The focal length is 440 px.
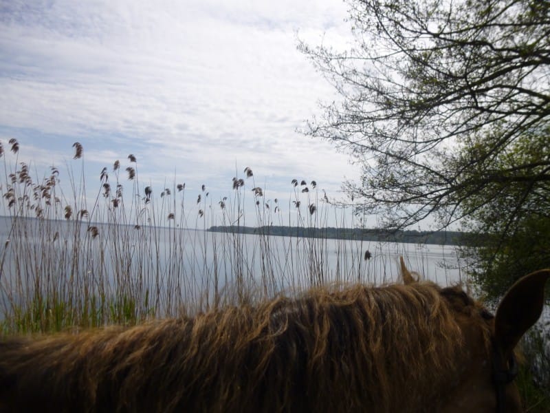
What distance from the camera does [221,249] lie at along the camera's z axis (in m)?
5.27

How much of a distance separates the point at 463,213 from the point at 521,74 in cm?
138

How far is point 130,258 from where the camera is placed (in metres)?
4.55

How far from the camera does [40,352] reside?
3.03 feet

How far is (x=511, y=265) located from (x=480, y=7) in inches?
97.5

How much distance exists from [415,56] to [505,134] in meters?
1.16

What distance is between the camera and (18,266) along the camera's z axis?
14.4 feet

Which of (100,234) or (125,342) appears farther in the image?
(100,234)

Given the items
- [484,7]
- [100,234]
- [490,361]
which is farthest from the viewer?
[100,234]

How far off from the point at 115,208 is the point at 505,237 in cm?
411

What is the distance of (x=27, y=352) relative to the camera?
3.02 feet

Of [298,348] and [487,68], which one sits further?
[487,68]

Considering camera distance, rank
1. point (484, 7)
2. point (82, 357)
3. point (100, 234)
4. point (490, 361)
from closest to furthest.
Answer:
1. point (82, 357)
2. point (490, 361)
3. point (484, 7)
4. point (100, 234)

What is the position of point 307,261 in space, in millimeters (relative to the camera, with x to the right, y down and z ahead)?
(353, 599, 4770)

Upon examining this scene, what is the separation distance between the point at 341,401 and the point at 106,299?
4035mm

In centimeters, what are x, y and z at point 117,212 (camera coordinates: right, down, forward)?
(-174, 6, 488)

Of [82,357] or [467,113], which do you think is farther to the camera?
[467,113]

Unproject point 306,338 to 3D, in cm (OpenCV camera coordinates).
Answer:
(7, 29, 99)

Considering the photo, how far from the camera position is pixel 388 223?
179 inches

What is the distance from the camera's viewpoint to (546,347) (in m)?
4.79

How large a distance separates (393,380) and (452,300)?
35cm

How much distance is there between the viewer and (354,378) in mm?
969

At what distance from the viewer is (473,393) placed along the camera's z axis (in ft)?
3.53
